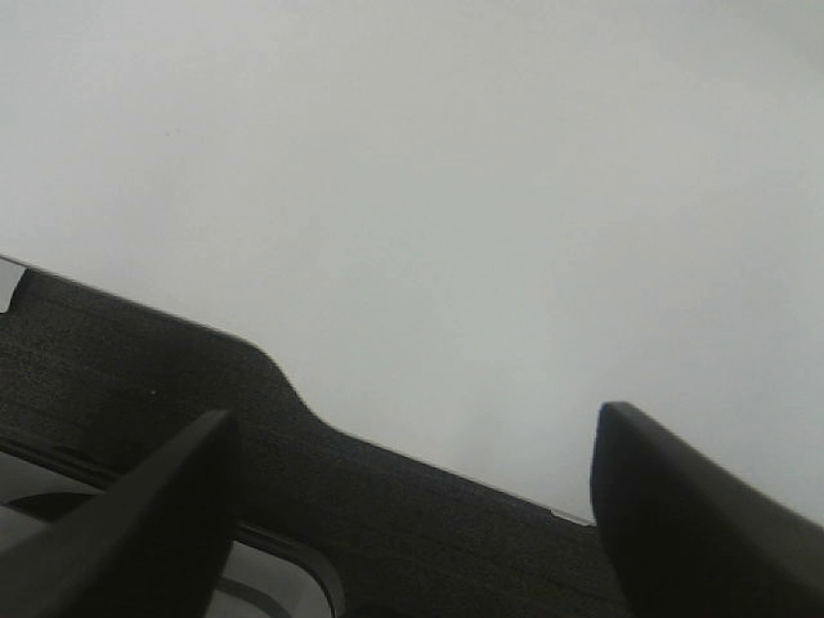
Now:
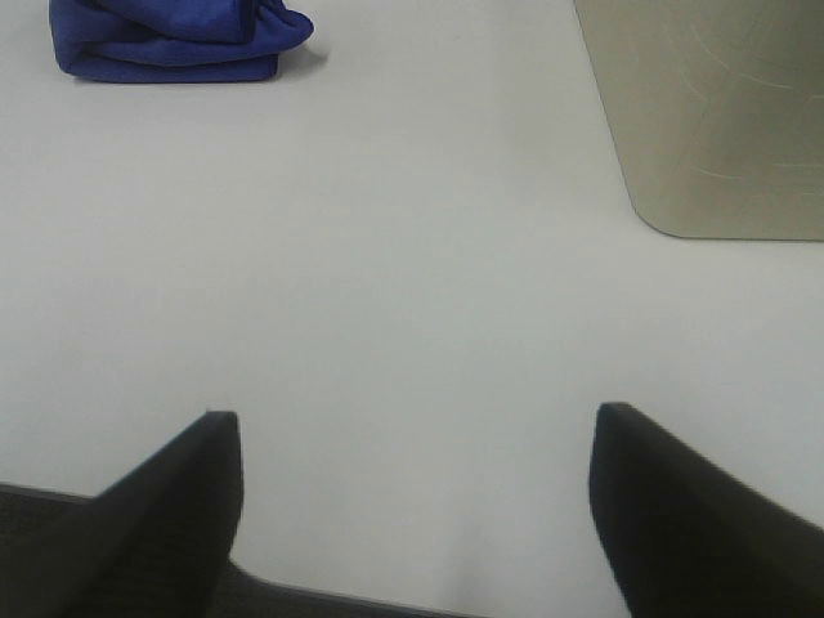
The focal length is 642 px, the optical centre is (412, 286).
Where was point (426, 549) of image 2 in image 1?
[492, 428]
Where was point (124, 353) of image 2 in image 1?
[195, 159]
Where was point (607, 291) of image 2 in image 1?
[766, 169]
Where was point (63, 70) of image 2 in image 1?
out of view
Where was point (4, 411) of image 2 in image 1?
[70, 204]
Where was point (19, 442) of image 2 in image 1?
[86, 240]
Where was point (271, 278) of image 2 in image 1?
[362, 93]
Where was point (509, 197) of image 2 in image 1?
[671, 23]
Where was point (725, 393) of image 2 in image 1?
out of view
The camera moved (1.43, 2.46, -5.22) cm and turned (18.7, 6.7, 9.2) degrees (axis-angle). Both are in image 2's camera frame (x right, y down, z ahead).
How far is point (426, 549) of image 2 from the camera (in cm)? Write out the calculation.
In image 1: (492, 428)
Lens distortion: small
Without the rotation = (492, 428) rotated by (-18.7, -6.7, -9.2) degrees = (465, 659)
Disparity in y = 659 − 549 = 110 px
Pixels from centre = 659 − 286 = 373 px
Depth = (focal length × move down − pixels from centre × move ahead) / disparity = (642 × 2.46 − 373 × (-5.22)) / 110 = (1579.32 − (-1947.06)) / 110 = 3526.38 / 110 = 32.1 cm
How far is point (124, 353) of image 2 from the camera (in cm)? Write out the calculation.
In image 1: (195, 159)
Lens distortion: small
Without the rotation = (195, 159) rotated by (-18.7, -6.7, -9.2) degrees = (106, 413)
Disparity in y = 413 − 353 = 60 px
Pixels from centre = 413 − 286 = 127 px
Depth = (focal length × move down − pixels from centre × move ahead) / disparity = (642 × 2.46 − 127 × (-5.22)) / 60 = (1579.32 − (-662.94)) / 60 = 2242.26 / 60 = 37.4 cm
